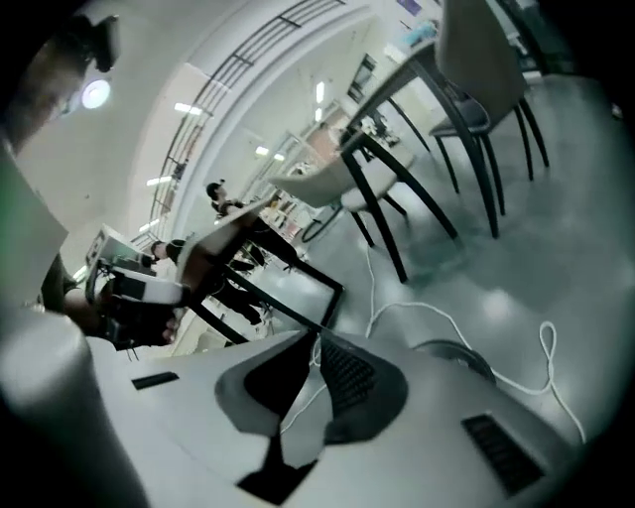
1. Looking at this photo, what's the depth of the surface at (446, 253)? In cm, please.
I'd say 57.3 cm.
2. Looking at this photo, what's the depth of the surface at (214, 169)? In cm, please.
I'd say 268.8 cm.
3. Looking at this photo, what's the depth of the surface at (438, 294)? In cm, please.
I'd say 51.2 cm.
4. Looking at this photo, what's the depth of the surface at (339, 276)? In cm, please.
I'd say 113.9 cm.
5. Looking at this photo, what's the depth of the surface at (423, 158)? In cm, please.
I'd say 119.4 cm.
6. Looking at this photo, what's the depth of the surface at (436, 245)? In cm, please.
I'd say 64.3 cm.
